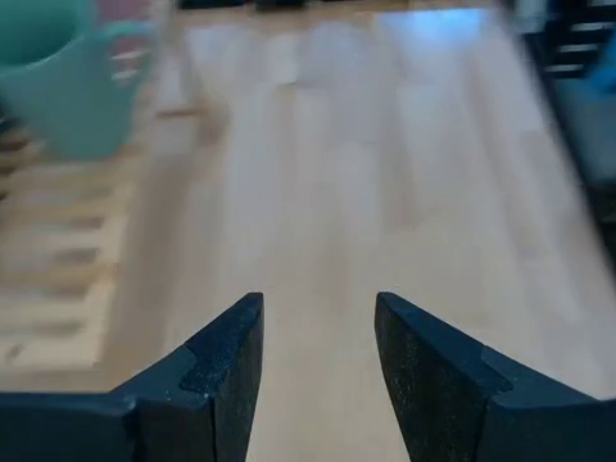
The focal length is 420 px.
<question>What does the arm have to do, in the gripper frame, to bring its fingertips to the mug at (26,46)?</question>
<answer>It's 19.8 centimeters left, 8.3 centimeters up and 23.5 centimeters forward.</answer>
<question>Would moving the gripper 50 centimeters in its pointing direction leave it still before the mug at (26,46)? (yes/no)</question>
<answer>no</answer>
